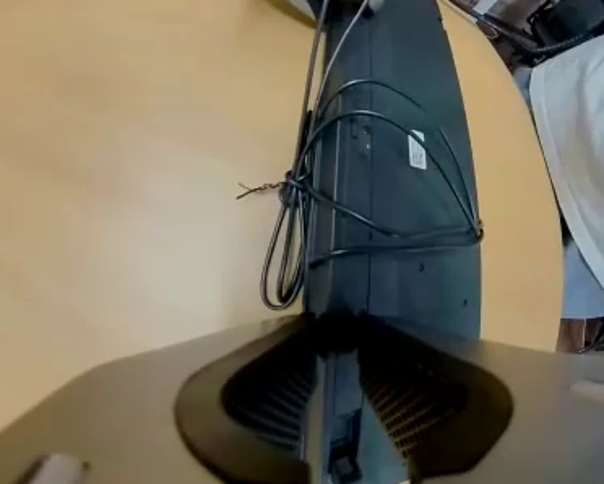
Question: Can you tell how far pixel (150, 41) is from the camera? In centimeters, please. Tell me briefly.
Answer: Pixel (150, 41) sits about 13.4 centimeters away.

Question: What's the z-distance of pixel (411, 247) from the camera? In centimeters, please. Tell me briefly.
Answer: Somewhere near 12.3 centimeters.

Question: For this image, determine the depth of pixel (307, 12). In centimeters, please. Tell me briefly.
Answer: Its depth is about 14.0 centimeters.

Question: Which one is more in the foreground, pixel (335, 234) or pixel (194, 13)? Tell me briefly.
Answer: I'd say pixel (335, 234).

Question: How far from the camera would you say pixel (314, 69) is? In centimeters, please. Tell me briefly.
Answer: Around 15.5 centimeters.

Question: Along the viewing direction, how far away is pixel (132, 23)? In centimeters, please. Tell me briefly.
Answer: About 13.1 centimeters.

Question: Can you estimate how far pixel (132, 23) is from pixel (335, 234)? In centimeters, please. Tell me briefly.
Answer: About 22.9 centimeters apart.

